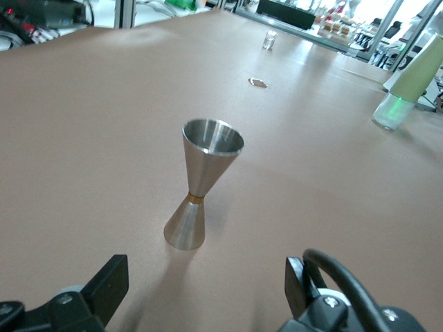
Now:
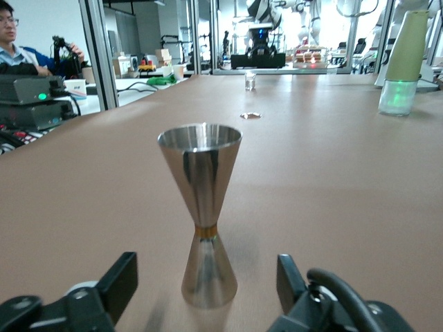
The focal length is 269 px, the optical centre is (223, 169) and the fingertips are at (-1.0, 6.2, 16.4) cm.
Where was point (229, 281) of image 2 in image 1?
[200, 235]
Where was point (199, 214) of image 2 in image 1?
[196, 188]
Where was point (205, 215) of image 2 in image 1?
[199, 189]
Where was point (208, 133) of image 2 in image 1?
[220, 133]
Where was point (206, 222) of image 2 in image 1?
[198, 193]
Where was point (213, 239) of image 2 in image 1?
[199, 205]
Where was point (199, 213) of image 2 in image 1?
[196, 188]
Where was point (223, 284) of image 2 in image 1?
[195, 236]
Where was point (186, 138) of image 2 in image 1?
[203, 131]
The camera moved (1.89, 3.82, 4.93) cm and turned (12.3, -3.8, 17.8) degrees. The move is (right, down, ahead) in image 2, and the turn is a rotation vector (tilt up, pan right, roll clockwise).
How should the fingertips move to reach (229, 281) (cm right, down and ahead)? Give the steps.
Match in image 1: (200, 235)
Lens distortion: small
Corrected for the turn = (200, 235) rotated by (-12.3, 3.8, -17.8) degrees = (249, 301)
Disparity in x = 249 - 229 = 20 px
Pixels from centre = 249 - 223 = 26 px
Depth = (focal length × move right - pixels from centre × move ahead) / disparity = (269 × 1.89 - 26 × 4.93) / 20 = (508.41 - 128.18) / 20 = 380.23 / 20 = 19.0 cm
Right of the camera = (x - centre x) × depth / focal length = (229 - 223) × 19.0 / 269 = 0.4 cm
Down from the camera = (y - centre y) × depth / focal length = (281 - 169) × 19.0 / 269 = 7.9 cm
Offset = (right, down, depth) - fingertips = (0.4, 7.9, 19.0) - (-1.0, 6.2, 16.4) = (1.4, 1.7, 2.6) cm
Would the fingertips close on that exact spot? no
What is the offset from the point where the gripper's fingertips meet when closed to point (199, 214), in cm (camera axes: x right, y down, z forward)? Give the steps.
Match in image 1: (196, 188)
Lens distortion: small
Corrected for the turn = (196, 188) rotated by (-12.3, 3.8, -17.8) degrees = (229, 252)
Disparity in y = 252 - 214 = 38 px
Pixels from centre = 252 - 169 = 83 px
Depth = (focal length × move down - pixels from centre × move ahead) / disparity = (269 × 3.82 - 83 × 4.93) / 38 = (1027.58 - 409.19) / 38 = 618.39 / 38 = 16.3 cm
Right of the camera = (x - centre x) × depth / focal length = (199 - 223) × 16.3 / 269 = -1.5 cm
Down from the camera = (y - centre y) × depth / focal length = (214 - 169) × 16.3 / 269 = 2.7 cm
Offset = (right, down, depth) - fingertips = (-1.5, 2.7, 16.3) - (-1.0, 6.2, 16.4) = (-0.5, -3.5, -0.1) cm
Would the fingertips close on that exact spot? no
